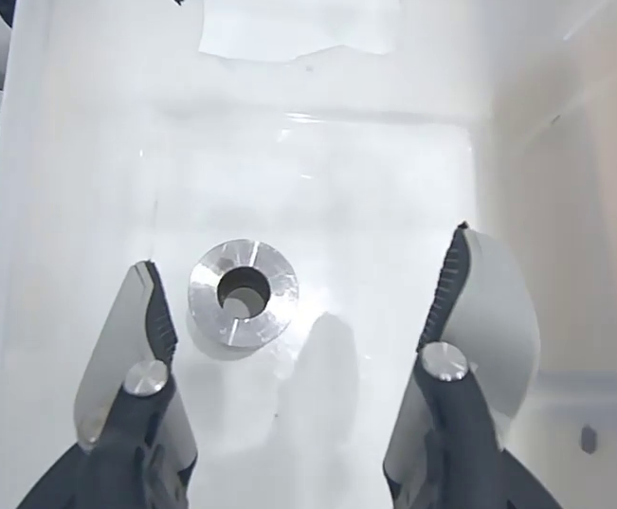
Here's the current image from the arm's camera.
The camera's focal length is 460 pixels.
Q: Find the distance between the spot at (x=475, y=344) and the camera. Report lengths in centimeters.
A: Approx. 9.4 cm.
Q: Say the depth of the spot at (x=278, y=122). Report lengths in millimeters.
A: Approx. 227 mm.
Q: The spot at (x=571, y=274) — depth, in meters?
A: Approx. 0.173 m.
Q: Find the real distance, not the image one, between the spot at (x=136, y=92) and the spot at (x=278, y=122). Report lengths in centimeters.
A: Approx. 6.8 cm.
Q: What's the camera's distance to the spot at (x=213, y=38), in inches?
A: Approx. 7.1 in.
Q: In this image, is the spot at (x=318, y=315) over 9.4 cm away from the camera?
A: Yep.
